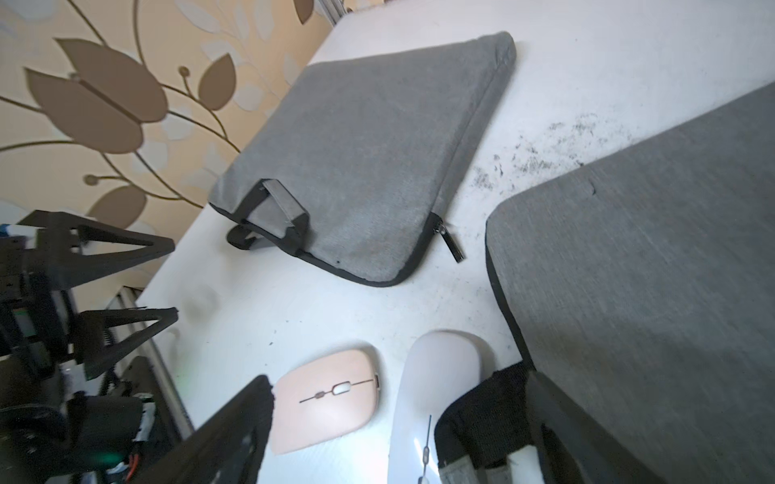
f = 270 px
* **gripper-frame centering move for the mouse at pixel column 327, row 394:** 51 mm left and 117 mm down
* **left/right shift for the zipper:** 50 mm right
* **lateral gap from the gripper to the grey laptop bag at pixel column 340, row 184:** 56 mm left
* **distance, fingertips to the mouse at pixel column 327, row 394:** 153 mm
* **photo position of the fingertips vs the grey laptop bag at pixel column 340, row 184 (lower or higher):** lower
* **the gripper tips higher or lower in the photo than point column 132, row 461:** higher
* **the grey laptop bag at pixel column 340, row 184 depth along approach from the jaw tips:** 242 mm
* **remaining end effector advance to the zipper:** 171 mm
